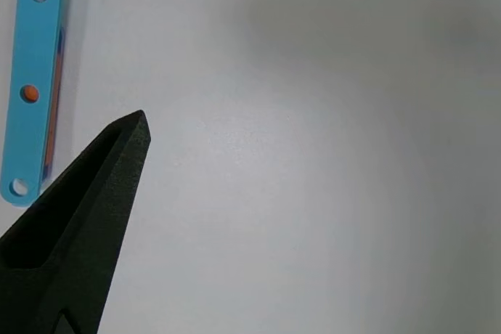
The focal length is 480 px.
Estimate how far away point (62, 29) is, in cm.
24.0
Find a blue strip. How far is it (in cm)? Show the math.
Location: (37, 31)
Edges: (10, 86), (52, 90)
Span in the image = √((52 - 10)² + (90 - 86)²) = 42 px
True span ≈ 2.1 cm
Distance = focal length × true span / span in the image = 480 × 2.1 / 42 = 24.0 cm
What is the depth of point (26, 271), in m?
0.075
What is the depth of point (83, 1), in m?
0.237
